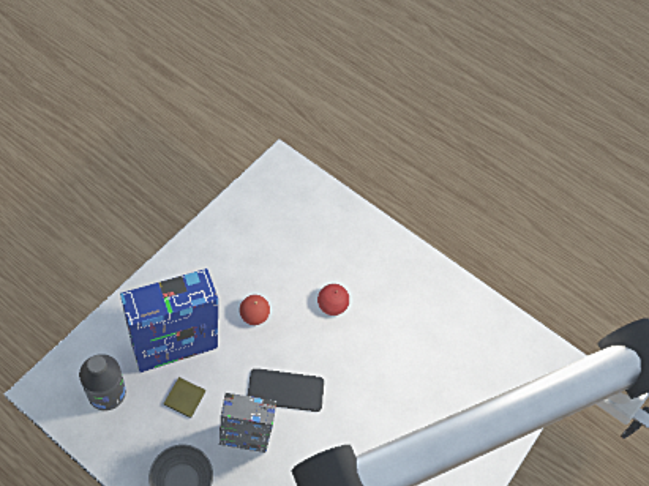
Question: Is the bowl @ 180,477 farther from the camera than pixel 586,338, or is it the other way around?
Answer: pixel 586,338

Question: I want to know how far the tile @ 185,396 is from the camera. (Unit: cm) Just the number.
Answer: 139

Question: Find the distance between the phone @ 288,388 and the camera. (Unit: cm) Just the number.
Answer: 143

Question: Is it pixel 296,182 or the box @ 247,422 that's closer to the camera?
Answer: box @ 247,422

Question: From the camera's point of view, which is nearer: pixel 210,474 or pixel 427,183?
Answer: pixel 210,474

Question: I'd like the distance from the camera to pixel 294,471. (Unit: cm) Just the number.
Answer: 79

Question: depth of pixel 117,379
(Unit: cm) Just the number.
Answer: 129

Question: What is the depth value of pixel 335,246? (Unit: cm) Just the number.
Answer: 161

